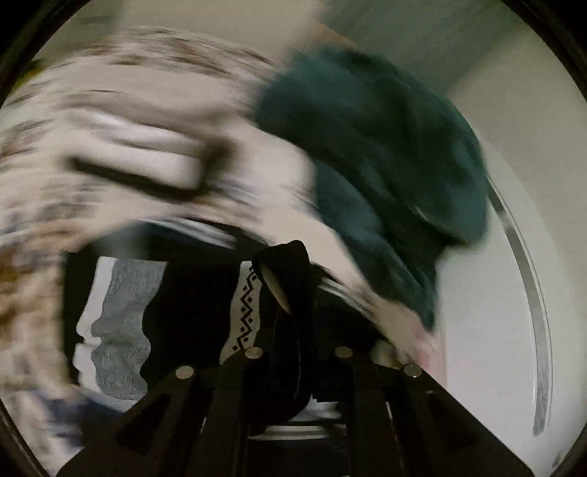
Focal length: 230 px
### Can you tell how far pixel (325, 184) is from the camera? A rough figure will do. Say it as you would aloud.
Five hundred thirty-seven millimetres

### Assess if pixel (153, 239) is at a larger distance from the camera than pixel (342, 149). (Y/N)
N

### I want to know how far pixel (397, 329) is from the camera. A rough figure will do. Say it as you would aloud.
Four hundred eighty-eight millimetres

### How far is pixel (345, 235) from me, looking through this camera? A rough figure will do. Say it as you would aloud.
Five hundred thirty-three millimetres

